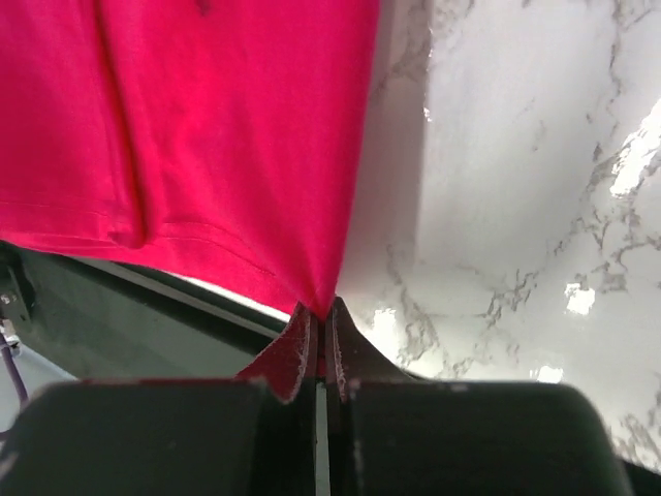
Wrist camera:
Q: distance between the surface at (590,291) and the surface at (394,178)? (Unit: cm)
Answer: 6.7
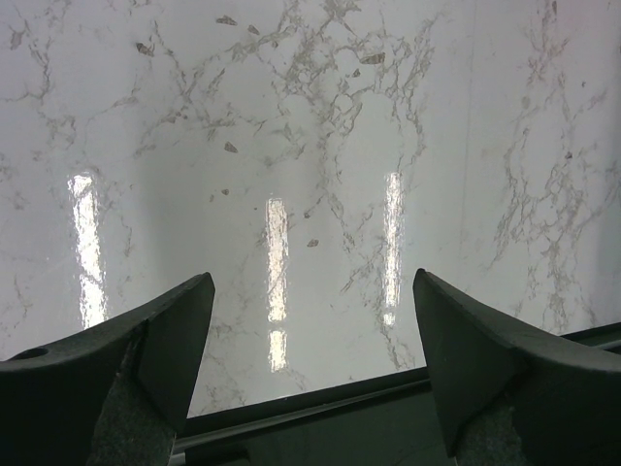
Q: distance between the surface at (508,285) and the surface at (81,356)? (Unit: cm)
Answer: 45.4
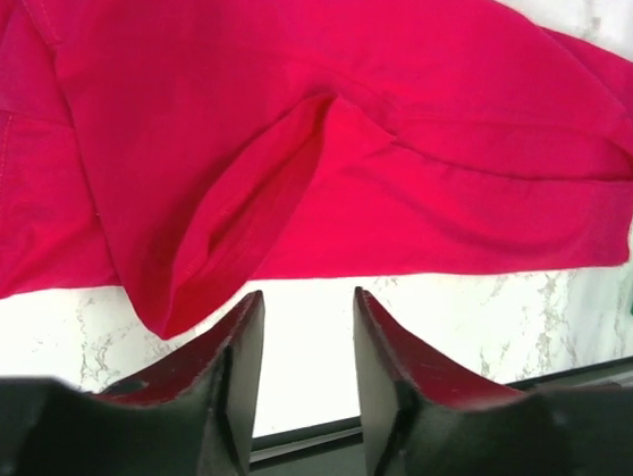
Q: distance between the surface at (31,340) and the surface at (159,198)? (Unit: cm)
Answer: 10.9
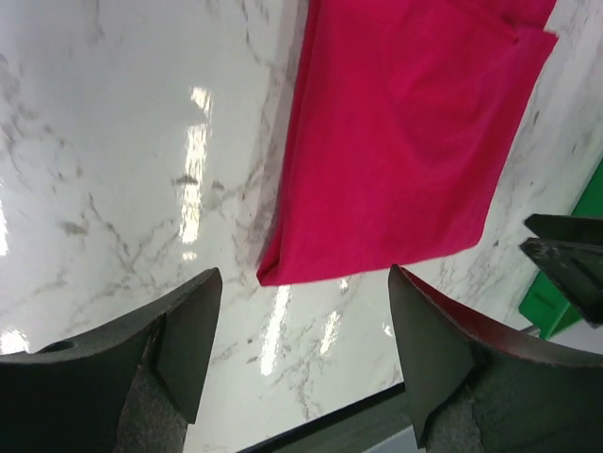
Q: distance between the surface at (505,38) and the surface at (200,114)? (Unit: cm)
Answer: 23.8
